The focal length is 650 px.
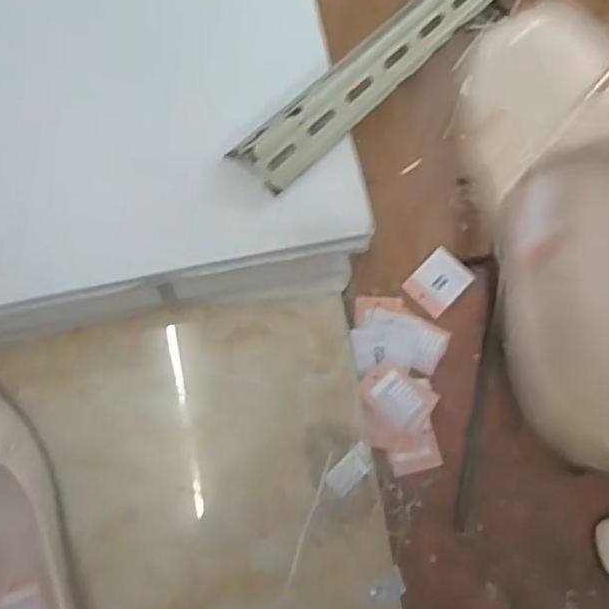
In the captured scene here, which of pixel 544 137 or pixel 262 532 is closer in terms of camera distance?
pixel 544 137

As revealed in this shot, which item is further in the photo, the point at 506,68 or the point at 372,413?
the point at 372,413

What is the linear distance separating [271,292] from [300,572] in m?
0.208

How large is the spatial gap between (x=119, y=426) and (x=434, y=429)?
0.795 ft

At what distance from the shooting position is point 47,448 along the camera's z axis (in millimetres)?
473

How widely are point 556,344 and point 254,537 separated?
250mm

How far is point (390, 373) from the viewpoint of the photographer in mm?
508

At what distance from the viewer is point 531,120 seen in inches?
13.24

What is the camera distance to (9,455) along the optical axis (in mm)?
430

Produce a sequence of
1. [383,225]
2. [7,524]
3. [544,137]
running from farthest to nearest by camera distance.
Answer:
[383,225], [7,524], [544,137]

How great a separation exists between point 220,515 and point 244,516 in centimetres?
1.8

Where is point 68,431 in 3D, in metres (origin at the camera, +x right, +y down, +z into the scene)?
(-0.179, 0.097, 0.479)

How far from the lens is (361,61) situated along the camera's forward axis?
432mm

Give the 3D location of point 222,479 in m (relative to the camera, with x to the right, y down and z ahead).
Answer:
(-0.062, 0.131, 0.482)

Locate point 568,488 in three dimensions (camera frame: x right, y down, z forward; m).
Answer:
(0.197, 0.138, 0.503)

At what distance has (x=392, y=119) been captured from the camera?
1.829ft

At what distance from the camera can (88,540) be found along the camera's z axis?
46.1 cm

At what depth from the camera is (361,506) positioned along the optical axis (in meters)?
0.480

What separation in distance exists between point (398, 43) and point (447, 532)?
35.0 cm

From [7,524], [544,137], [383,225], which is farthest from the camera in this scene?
[383,225]

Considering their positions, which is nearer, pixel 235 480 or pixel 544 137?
pixel 544 137

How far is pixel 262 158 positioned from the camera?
0.404 m

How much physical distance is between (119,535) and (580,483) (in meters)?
0.346
